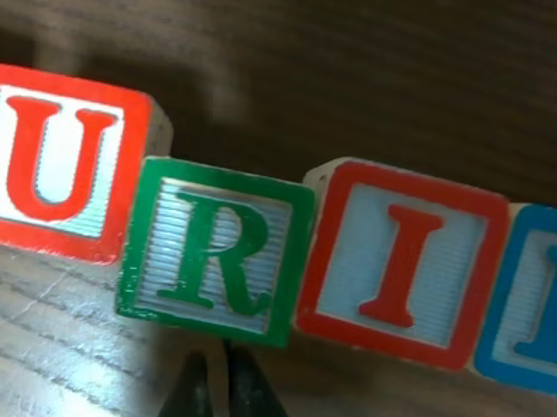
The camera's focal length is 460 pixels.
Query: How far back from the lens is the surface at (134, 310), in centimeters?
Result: 7.4
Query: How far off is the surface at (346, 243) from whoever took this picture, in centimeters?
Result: 7.8
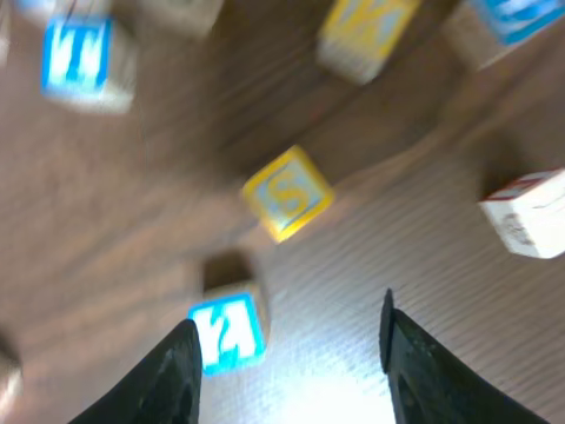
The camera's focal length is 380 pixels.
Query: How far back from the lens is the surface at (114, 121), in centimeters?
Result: 20.1
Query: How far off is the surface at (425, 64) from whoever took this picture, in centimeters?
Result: 19.4
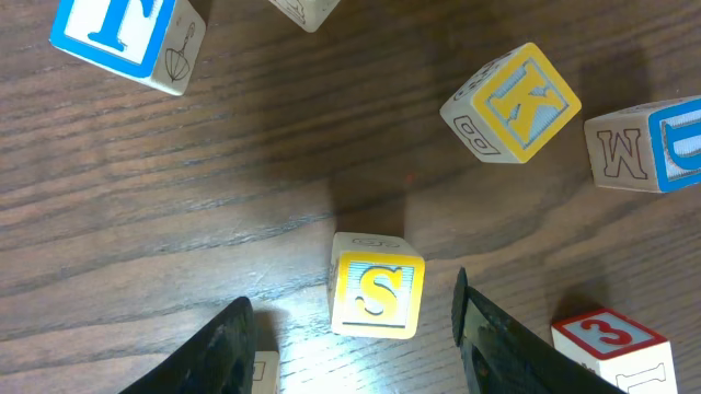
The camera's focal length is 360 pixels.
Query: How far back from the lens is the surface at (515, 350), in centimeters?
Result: 6.4
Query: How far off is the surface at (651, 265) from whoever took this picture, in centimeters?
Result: 16.4
